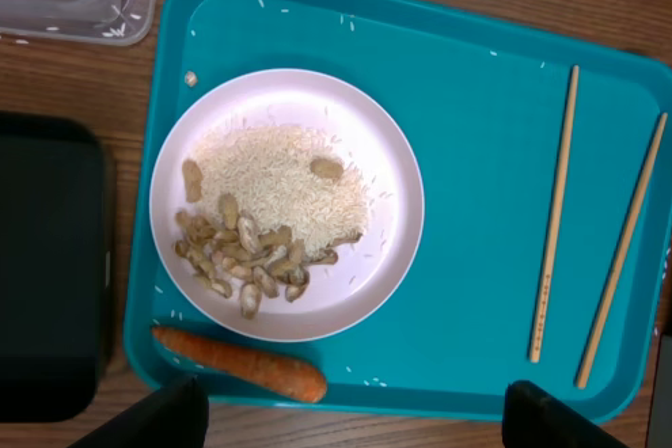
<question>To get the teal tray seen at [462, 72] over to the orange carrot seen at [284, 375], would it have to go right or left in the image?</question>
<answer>Left</answer>
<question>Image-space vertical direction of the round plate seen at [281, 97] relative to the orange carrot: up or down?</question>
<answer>Up</answer>
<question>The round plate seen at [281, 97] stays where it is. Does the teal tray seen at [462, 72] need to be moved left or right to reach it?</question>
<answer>Left</answer>
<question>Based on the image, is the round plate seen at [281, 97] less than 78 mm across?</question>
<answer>No</answer>
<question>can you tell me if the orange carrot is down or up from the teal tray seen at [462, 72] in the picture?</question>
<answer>Down</answer>
